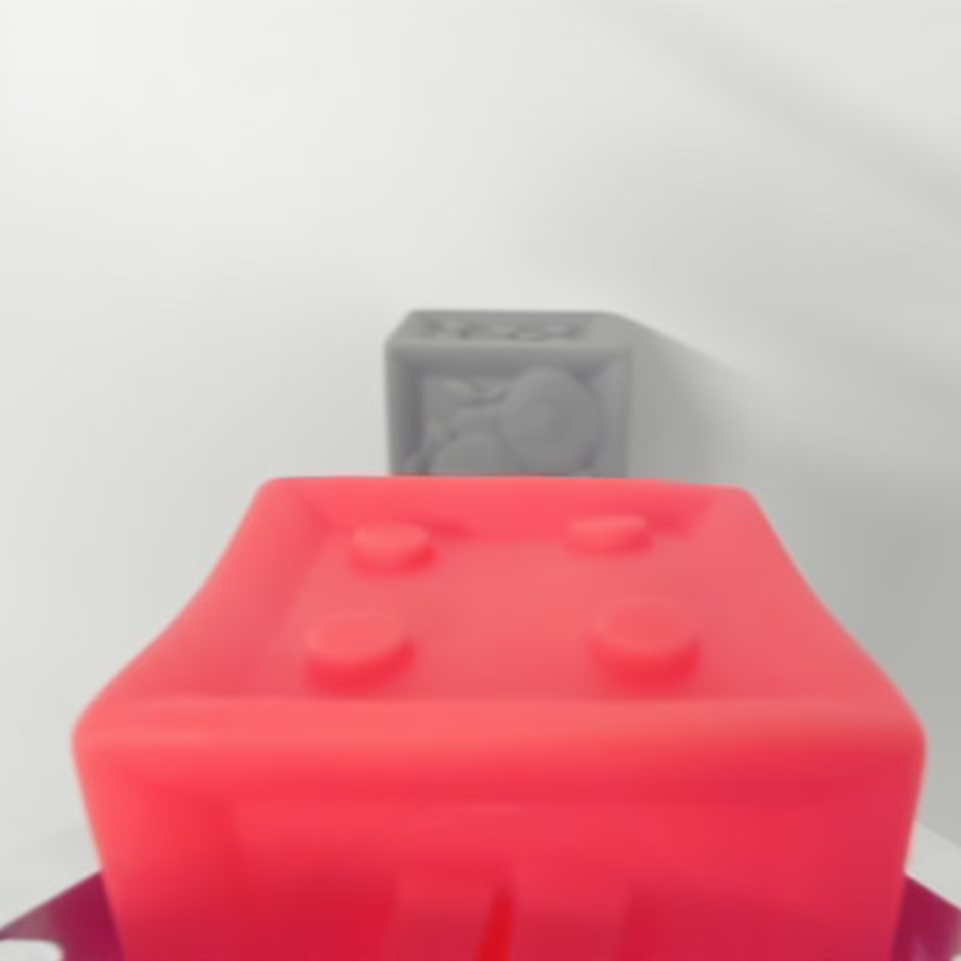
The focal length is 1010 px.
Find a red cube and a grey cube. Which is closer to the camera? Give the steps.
Red cube: pixel (457, 719), depth: about 6.7 cm
Grey cube: pixel (497, 391), depth: about 22.2 cm
Compare the depths: 6.7 < 22.2
Answer: red cube
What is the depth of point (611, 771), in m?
0.067
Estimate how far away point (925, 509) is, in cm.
28.4
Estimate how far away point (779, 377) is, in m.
0.273
